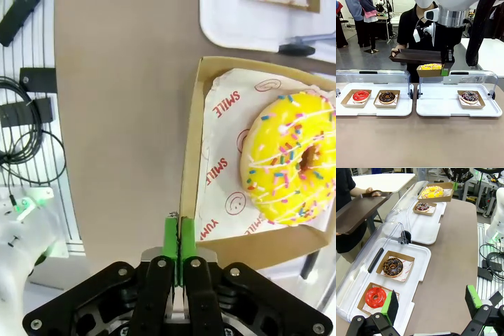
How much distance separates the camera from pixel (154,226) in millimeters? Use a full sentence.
From the look of it, pixel (154,226) is 496 millimetres from the camera.
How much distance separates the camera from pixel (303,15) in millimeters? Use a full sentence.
From the look of it, pixel (303,15) is 339 millimetres from the camera.
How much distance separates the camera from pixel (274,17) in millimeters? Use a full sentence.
From the look of it, pixel (274,17) is 344 millimetres from the camera.
